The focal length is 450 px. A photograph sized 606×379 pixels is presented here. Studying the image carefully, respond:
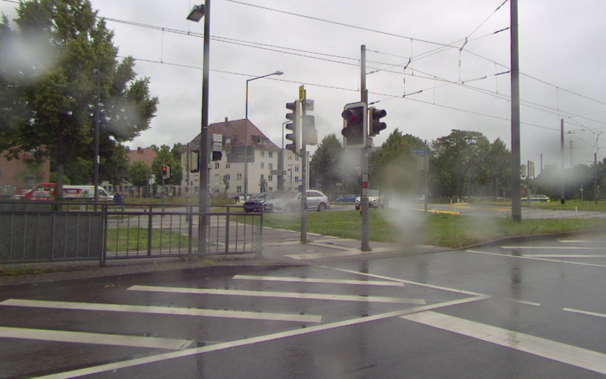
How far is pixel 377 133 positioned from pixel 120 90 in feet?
80.0

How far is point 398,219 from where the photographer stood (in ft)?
61.6

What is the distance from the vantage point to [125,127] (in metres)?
29.6

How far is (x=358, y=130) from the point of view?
9.92m

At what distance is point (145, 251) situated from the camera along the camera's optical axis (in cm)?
915

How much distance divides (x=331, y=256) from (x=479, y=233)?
15.5ft

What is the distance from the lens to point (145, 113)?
29015 mm

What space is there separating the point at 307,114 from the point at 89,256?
7367 mm

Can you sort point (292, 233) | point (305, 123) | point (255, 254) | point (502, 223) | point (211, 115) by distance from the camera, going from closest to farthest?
point (255, 254) < point (305, 123) < point (292, 233) < point (502, 223) < point (211, 115)

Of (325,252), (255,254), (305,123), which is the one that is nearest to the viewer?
(255,254)

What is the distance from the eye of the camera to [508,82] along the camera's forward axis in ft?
56.0

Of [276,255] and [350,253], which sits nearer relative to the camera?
[276,255]

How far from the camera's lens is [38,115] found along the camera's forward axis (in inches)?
1052

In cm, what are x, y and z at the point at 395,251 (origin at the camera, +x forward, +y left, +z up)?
(963, -195, -125)

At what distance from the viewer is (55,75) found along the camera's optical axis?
76.5 ft

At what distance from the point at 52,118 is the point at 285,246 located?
26.3 m

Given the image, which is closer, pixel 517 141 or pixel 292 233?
pixel 292 233

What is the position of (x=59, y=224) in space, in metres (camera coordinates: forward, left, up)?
(6.71, 3.69, -0.51)

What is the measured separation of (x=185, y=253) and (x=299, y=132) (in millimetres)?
5405

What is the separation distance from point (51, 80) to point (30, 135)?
203 inches

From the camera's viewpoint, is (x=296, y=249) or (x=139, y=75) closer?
(x=296, y=249)

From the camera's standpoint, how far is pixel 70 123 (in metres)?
26.4

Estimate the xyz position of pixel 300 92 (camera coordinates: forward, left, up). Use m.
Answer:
(12.16, 0.07, 2.54)
